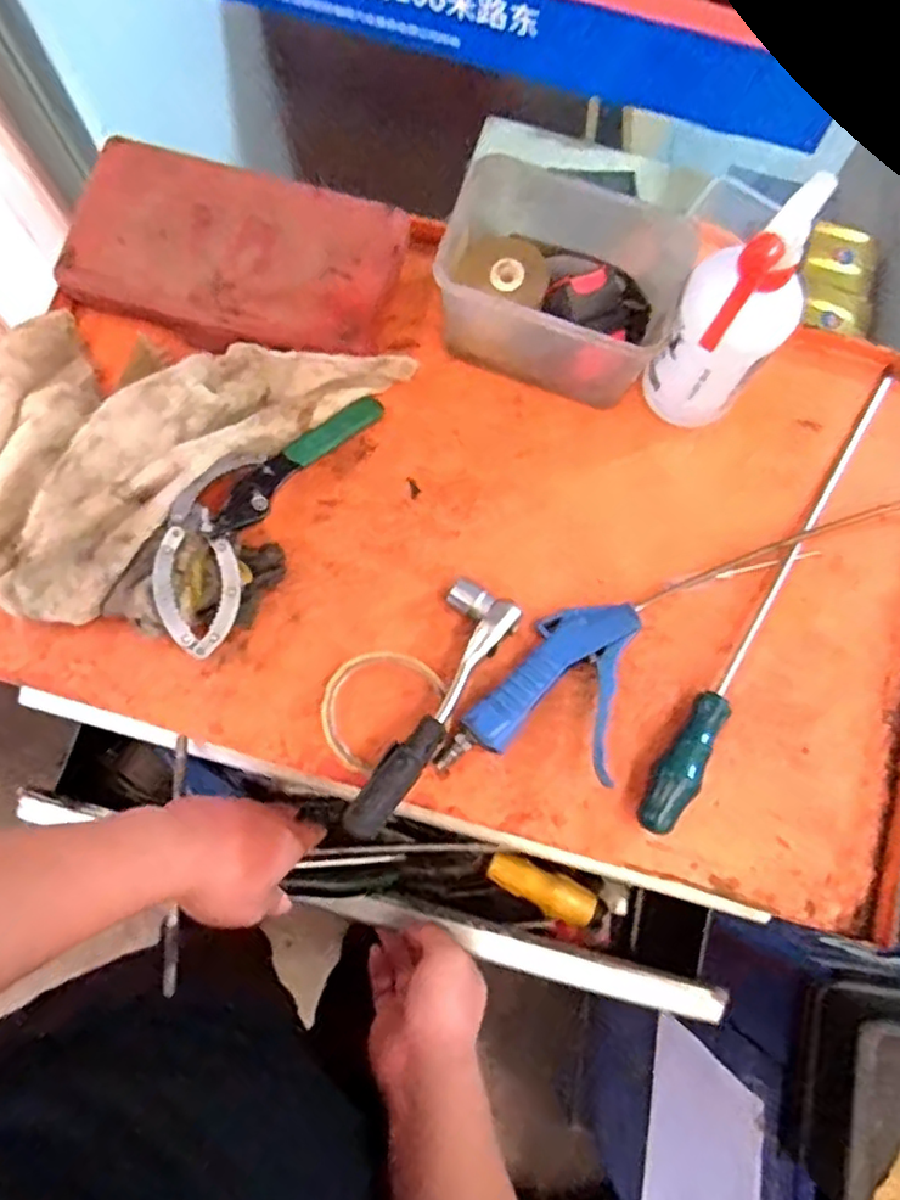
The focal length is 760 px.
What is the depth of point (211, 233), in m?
0.55
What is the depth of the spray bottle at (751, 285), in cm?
46.9
